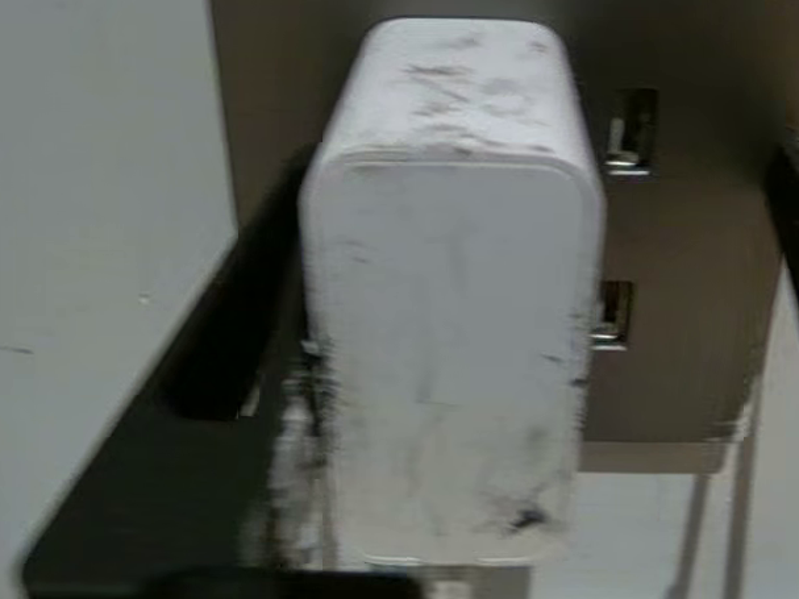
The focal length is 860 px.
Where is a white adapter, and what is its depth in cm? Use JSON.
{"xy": [453, 190], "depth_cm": 8.1}
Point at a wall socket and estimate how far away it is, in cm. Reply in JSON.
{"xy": [686, 8], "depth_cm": 11.8}
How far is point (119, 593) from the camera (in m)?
0.06
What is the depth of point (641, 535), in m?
0.18
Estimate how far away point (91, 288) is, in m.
0.15
